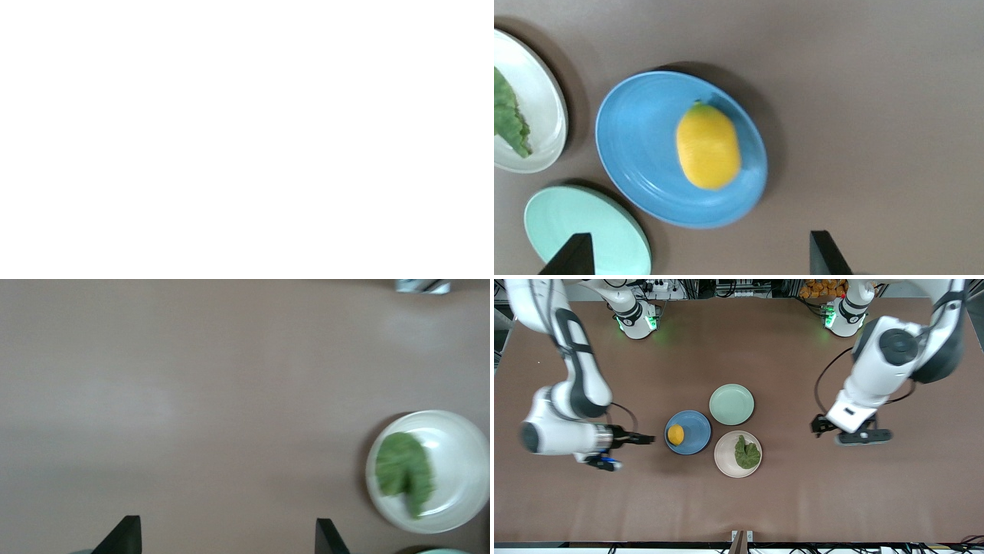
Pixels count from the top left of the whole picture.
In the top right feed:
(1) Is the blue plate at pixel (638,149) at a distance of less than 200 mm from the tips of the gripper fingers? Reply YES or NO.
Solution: NO
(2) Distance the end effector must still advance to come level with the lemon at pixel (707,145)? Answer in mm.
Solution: That'd be 173 mm.
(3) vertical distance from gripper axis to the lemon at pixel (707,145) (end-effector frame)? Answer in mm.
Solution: Approximately 1 mm up.
